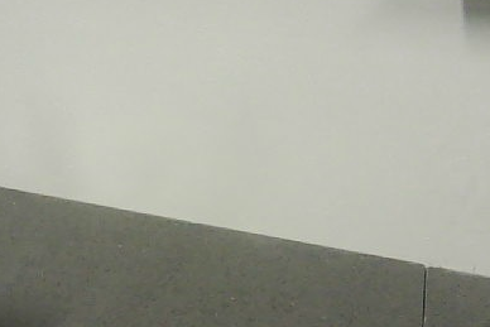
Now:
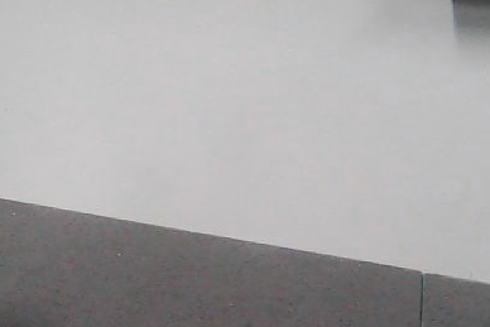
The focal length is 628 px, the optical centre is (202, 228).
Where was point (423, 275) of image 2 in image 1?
[426, 269]
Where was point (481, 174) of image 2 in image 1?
[487, 168]
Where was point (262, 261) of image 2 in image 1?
[263, 254]
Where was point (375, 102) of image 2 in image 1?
[381, 94]
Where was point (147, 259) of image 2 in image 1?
[148, 251]
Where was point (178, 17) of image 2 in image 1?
[180, 4]
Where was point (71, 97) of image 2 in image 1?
[71, 86]
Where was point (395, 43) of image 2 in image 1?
[402, 34]
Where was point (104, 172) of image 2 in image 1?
[104, 161]
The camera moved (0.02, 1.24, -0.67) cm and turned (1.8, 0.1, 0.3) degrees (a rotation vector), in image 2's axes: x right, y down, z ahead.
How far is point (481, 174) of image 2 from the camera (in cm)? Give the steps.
Same point in image 1: (487, 168)
Lens distortion: small
Corrected for the turn = (487, 168) rotated by (-1.8, -0.1, -0.3) degrees = (485, 186)
Disparity in y = 186 - 174 = 12 px
Pixels from centre = 186 - 228 = -42 px
Depth = (focal length * move down - pixels from centre * move ahead) / disparity = (628 * 1.24 - (-42) * (-0.67)) / 12 = (778.72 - 28.14) / 12 = 750.58 / 12 = 62.5 cm
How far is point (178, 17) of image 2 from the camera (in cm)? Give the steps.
Same point in image 1: (180, 4)
Lens distortion: small
Corrected for the turn = (180, 4) rotated by (-1.8, -0.1, -0.3) degrees = (178, 26)
Disparity in y = 26 - 17 = 9 px, too small to triangulate
Depth by eye ≈ 67.2 cm
